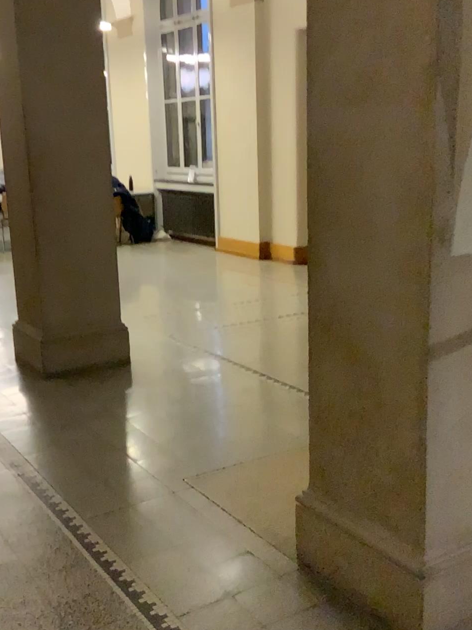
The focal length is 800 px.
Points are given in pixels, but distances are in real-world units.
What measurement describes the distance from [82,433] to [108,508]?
91 cm

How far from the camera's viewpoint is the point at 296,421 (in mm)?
4249

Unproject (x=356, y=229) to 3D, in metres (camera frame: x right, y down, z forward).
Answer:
(0.35, -0.25, 2.32)

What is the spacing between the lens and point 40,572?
2.79 meters

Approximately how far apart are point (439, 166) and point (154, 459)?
2.18 meters

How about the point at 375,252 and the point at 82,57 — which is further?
the point at 82,57

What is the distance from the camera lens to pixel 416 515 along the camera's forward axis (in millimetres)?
2322

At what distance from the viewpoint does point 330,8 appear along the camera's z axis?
2.27 metres

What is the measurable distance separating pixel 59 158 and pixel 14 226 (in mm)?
504

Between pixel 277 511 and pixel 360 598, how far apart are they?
0.75m

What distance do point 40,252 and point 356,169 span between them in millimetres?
3148

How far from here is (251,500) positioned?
130 inches

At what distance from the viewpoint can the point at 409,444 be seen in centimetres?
231

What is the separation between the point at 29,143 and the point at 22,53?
20.8 inches

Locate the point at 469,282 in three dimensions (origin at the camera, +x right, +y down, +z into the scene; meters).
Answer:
(0.66, -0.09, 2.22)

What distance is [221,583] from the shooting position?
2689 millimetres

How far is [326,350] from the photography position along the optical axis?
253 centimetres

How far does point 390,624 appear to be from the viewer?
239cm

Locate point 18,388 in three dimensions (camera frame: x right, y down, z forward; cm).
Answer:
(-134, 45, 496)
